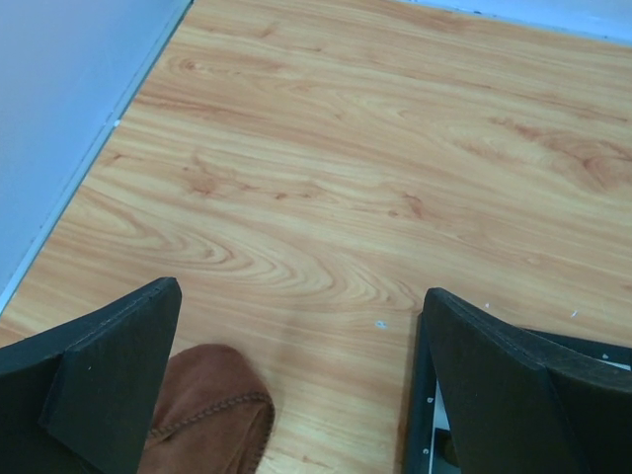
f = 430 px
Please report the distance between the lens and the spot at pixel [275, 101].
41.0 centimeters.
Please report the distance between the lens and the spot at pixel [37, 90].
34.5 centimeters.
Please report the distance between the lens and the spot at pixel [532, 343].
9.5 centimeters.
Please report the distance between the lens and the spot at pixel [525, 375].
8.2 centimeters.
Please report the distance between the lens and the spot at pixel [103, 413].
9.3 centimeters.
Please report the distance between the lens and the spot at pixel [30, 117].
34.4 centimeters.
